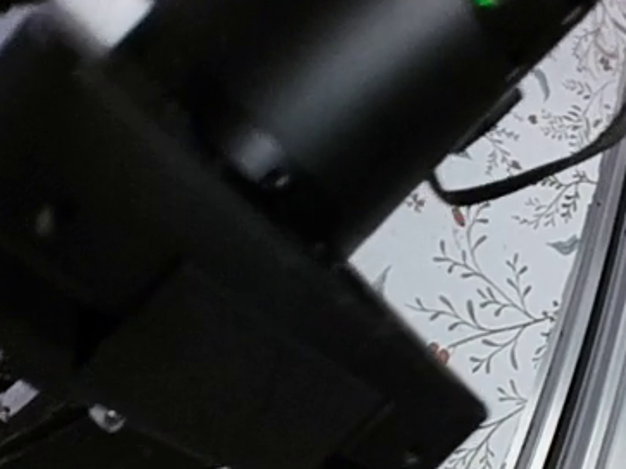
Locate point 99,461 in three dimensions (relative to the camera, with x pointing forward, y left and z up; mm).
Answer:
(90, 37, -38)

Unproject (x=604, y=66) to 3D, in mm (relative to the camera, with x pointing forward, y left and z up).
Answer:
(407, -225, 134)

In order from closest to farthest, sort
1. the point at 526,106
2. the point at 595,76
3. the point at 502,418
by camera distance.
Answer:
1. the point at 502,418
2. the point at 526,106
3. the point at 595,76

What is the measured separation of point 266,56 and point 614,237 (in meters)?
0.340

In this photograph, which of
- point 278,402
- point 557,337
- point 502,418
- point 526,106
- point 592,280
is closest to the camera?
point 278,402

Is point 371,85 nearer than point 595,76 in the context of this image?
Yes

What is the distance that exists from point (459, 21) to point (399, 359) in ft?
0.134

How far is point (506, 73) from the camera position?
0.245 feet

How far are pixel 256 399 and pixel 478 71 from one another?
0.157 feet

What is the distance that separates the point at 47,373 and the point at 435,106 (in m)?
0.057

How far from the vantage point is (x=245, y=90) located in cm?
6.5

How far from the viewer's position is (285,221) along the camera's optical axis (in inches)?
2.81

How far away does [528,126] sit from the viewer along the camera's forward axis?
34.6cm

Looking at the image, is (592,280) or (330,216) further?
(592,280)

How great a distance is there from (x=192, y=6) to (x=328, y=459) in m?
0.055

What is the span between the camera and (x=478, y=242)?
29.8 cm

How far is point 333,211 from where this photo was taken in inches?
2.84

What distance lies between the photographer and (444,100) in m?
0.071

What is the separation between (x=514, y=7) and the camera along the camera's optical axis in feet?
0.225

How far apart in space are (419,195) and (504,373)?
10.0 centimetres

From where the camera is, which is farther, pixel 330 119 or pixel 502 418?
pixel 502 418

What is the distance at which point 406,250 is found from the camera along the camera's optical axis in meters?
0.281

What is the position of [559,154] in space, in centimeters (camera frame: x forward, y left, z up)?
(34.7, -15.5, 5.2)
